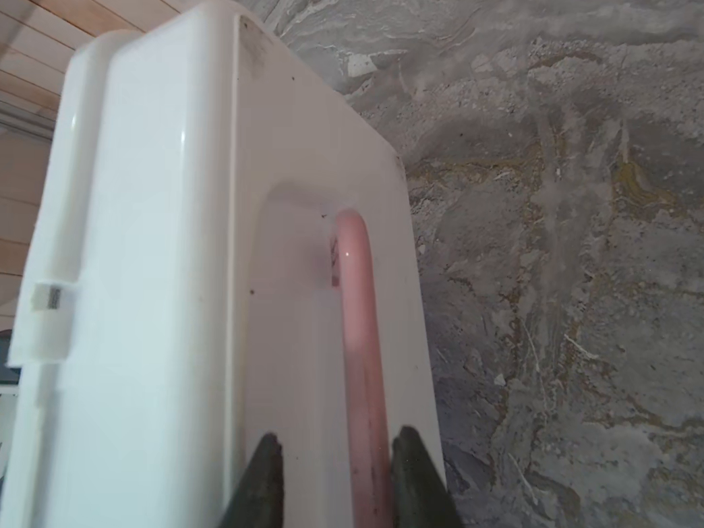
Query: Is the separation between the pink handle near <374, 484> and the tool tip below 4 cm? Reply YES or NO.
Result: YES
